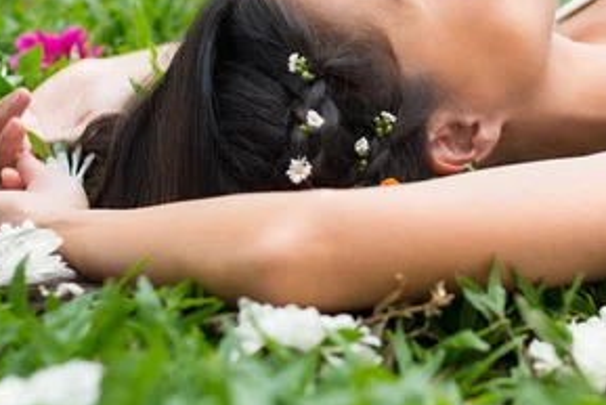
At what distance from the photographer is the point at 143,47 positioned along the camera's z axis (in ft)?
9.07

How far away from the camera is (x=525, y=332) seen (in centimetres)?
144

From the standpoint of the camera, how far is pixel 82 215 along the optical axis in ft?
5.24

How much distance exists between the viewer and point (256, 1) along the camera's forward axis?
1.84 m

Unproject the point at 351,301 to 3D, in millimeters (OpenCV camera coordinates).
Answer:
(53, 108, 1441)

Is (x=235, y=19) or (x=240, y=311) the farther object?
(x=235, y=19)

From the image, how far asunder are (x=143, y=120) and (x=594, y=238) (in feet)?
2.33

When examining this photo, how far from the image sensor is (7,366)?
128cm

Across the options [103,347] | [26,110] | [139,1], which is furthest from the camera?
[139,1]

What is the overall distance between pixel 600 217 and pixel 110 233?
572 millimetres

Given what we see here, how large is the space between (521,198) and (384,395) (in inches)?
17.4

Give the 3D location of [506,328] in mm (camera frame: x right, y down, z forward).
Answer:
(221, 137, 1410)

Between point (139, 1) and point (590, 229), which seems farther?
point (139, 1)

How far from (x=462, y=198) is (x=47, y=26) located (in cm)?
180

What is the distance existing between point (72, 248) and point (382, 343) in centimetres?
39

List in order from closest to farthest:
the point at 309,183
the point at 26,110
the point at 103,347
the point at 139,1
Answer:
the point at 103,347 → the point at 309,183 → the point at 26,110 → the point at 139,1

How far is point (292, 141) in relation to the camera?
171 cm

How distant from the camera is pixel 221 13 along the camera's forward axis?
185cm

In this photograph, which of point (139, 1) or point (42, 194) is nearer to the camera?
point (42, 194)

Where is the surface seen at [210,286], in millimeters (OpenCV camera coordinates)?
(-101, 92, 1461)

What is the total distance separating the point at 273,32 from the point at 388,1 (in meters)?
0.17

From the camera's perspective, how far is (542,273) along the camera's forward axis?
1494mm

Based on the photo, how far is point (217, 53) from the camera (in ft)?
6.00
